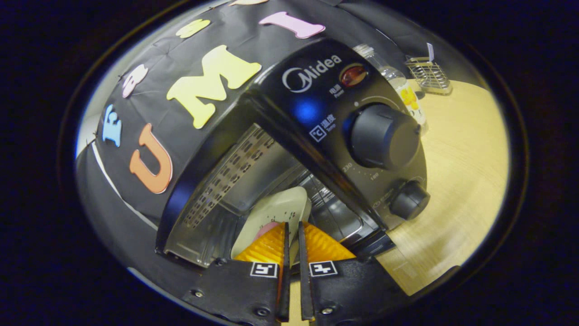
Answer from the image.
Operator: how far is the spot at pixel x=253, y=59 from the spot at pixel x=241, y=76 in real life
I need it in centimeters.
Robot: 8.3
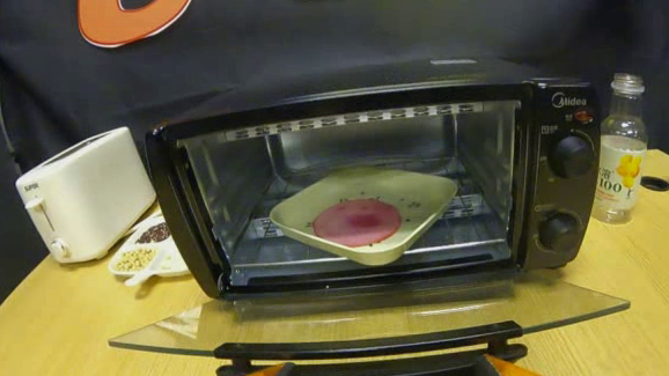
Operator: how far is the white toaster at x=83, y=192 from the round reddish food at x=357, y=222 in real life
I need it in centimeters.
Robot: 37.6
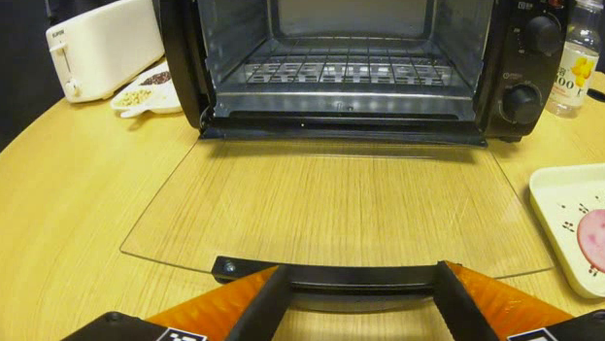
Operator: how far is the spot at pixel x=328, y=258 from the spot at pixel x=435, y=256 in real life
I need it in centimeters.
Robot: 6.7
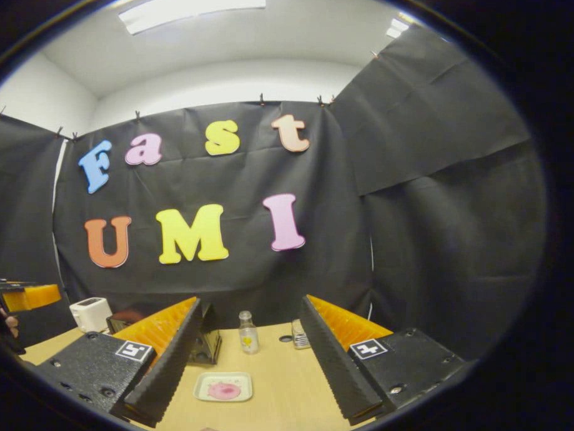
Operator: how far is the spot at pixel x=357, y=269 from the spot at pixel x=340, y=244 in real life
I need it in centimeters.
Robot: 18.2
